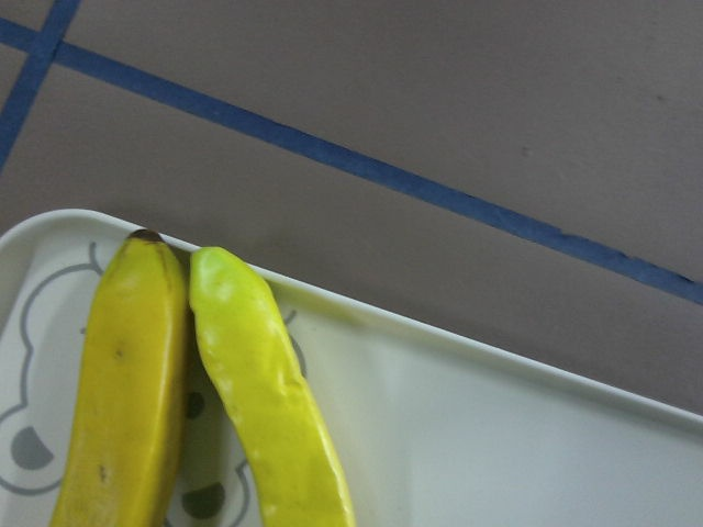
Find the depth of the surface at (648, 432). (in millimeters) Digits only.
223
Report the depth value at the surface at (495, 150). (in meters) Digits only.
0.226
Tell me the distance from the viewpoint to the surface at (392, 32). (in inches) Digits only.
8.9
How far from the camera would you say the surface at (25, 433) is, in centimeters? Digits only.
19.4
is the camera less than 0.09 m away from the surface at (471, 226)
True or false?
false
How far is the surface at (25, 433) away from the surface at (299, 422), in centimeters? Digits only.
11.0
